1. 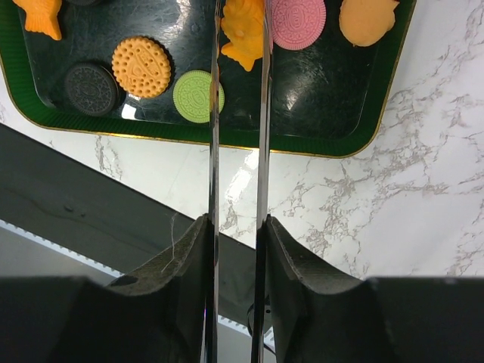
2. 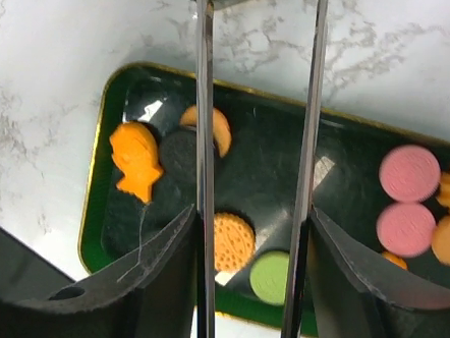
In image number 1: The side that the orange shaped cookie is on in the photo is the left.
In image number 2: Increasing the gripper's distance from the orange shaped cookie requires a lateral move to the right.
